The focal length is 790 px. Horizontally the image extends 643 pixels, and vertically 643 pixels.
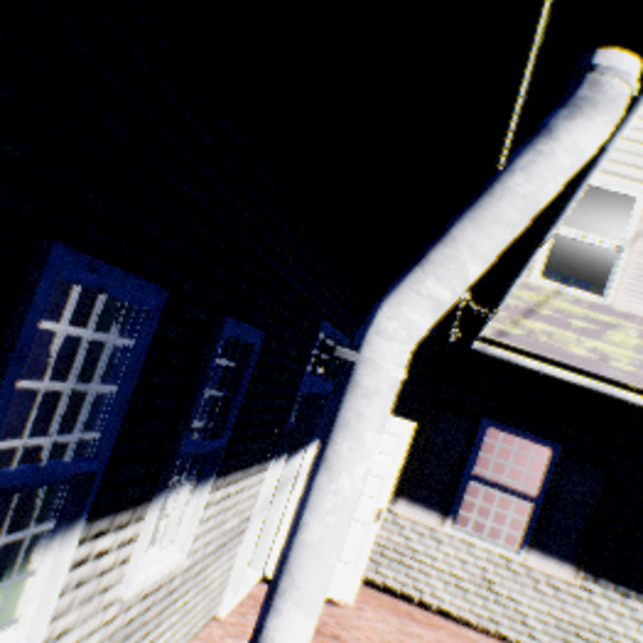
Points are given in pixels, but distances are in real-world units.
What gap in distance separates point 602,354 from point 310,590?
8.86 m

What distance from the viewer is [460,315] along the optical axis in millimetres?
7110

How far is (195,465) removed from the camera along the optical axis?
5.16m

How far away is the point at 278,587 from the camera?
152 centimetres

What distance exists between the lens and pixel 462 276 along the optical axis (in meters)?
1.55

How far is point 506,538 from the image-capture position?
14.4 metres

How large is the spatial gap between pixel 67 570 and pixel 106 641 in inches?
49.7

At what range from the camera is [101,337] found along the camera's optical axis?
324cm

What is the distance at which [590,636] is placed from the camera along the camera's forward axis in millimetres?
10299

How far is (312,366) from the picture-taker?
800cm

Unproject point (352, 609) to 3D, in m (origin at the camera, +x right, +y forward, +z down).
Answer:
(0.32, 9.41, 3.40)

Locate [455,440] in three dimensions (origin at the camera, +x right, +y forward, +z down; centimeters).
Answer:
(173, 1073, 158)

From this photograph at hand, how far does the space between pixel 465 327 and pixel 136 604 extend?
3.87 meters

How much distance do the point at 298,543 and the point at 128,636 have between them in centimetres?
359

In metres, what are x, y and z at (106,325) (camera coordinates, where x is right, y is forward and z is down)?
(-0.92, 3.24, 0.02)

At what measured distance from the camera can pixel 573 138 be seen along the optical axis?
60.4 inches
